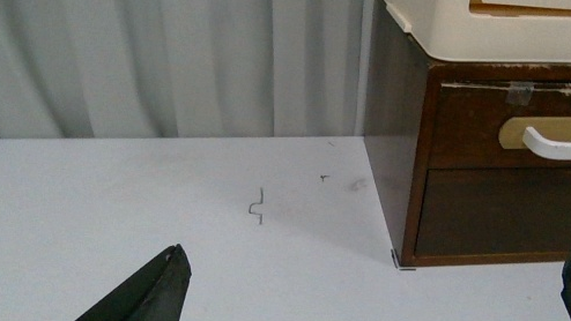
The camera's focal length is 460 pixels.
If the curved handle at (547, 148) were moved to the opposite side of the gripper, would it then be to the left of the gripper from the camera's view? Answer: Yes.
Seen from the wrist camera, if the arm fetches the curved handle and brings it back to the gripper's starting point, is the trip back a move to the left? Answer: Yes.
